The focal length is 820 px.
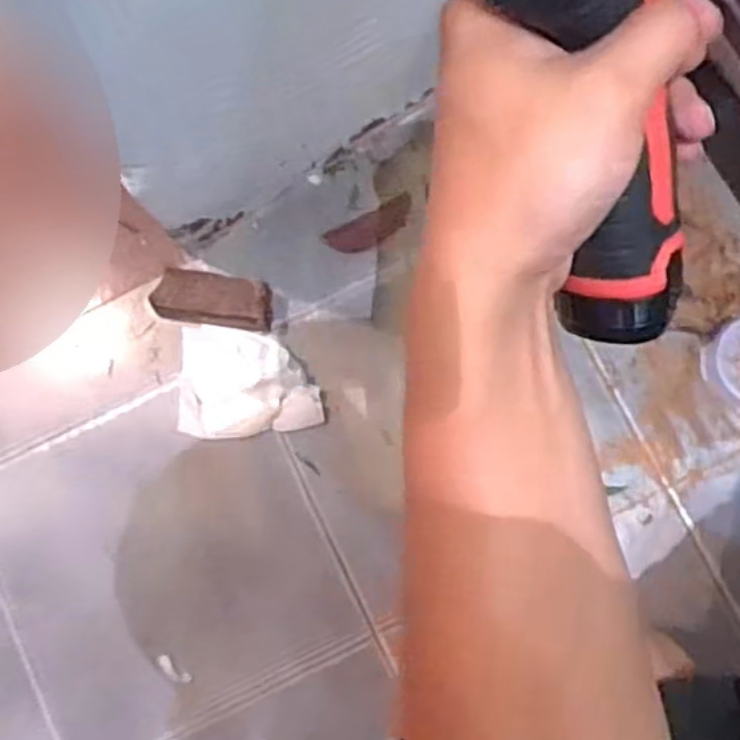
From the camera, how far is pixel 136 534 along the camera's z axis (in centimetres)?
71.0

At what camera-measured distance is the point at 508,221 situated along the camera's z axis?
0.875ft

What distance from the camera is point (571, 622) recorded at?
291 mm

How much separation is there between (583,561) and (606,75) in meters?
0.16

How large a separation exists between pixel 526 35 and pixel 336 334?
0.54 m

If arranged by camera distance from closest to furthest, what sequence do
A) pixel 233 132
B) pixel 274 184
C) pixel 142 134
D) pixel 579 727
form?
pixel 579 727 → pixel 142 134 → pixel 233 132 → pixel 274 184

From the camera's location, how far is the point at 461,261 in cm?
27.3

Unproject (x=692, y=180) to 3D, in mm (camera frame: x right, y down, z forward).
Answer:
(325, -192, 831)

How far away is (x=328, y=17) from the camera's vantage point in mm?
639

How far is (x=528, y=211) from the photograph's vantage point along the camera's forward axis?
0.27 metres

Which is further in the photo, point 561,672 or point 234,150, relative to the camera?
point 234,150

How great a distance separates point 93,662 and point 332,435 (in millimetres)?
307

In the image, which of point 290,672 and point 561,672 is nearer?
point 561,672

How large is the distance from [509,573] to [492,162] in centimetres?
14.4

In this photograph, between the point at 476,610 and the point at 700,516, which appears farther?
the point at 700,516

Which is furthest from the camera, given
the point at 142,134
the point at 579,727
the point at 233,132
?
the point at 233,132

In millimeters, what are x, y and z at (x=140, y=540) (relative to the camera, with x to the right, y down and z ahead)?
(-199, 147, 709)

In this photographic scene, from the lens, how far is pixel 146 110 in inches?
22.95

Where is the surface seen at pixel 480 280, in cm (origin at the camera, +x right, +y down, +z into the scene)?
(3.7, -3.0, 27.3)

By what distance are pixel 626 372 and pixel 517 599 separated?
20.85 inches

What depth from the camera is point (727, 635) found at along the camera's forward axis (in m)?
0.74

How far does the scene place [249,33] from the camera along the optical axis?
61.0 centimetres

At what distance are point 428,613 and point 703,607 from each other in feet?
1.76
